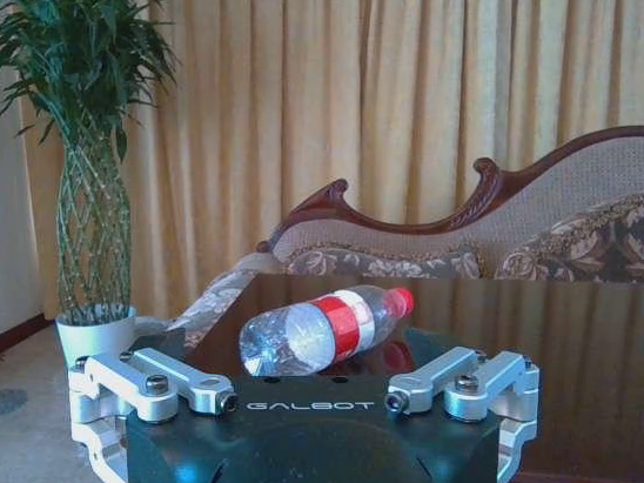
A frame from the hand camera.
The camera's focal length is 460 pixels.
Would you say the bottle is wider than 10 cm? no
